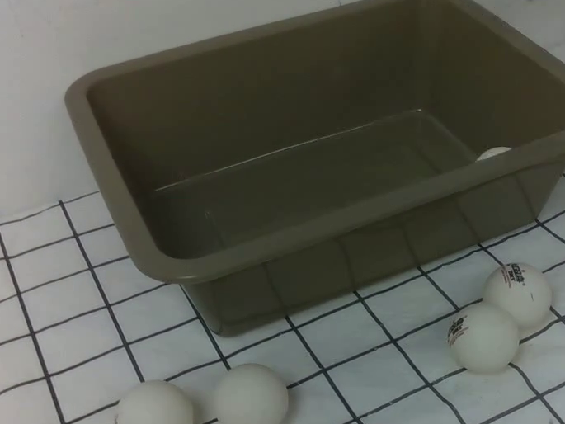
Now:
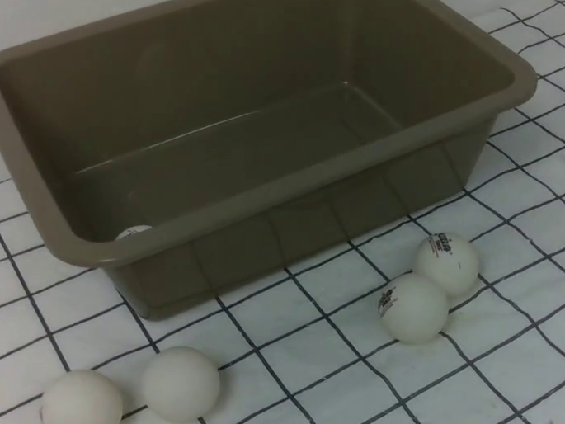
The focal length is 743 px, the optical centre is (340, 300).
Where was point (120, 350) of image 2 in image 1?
[192, 364]
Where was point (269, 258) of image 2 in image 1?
[339, 280]
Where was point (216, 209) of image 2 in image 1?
[295, 230]
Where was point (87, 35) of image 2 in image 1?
[176, 58]
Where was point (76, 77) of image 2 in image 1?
[162, 98]
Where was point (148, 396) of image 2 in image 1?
[219, 410]
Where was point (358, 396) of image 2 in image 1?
[424, 423]
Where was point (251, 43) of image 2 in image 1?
[330, 69]
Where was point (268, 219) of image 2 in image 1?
[343, 243]
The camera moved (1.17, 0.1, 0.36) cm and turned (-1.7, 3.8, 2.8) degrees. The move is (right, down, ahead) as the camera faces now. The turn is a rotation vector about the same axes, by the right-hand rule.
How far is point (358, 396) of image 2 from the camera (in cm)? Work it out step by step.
In image 1: (424, 423)
Lens distortion: small
With the camera's turn undone = (424, 423) rotated by (1.7, -3.8, -2.8) degrees = (379, 397)
Parallax in x = 379 - 358 = 21 px
Pixels from centre = 379 - 340 = 39 px
Depth = (focal length · move right - pixels from centre · move ahead) / parallax = (743 · 1.17 - 39 · 0.36) / 21 = (869.31 - 14.04) / 21 = 855.27 / 21 = 40.7 cm
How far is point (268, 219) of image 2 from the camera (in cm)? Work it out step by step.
In image 1: (343, 243)
Lens distortion: small
With the camera's turn undone = (343, 243) rotated by (1.7, -3.8, -2.8) degrees = (290, 222)
Parallax in x = 290 - 268 = 22 px
Pixels from centre = 290 - 340 = -50 px
Depth = (focal length · move right - pixels from centre · move ahead) / parallax = (743 · 1.17 - (-50) · 0.36) / 22 = (869.31 - (-18)) / 22 = 887.31 / 22 = 40.3 cm
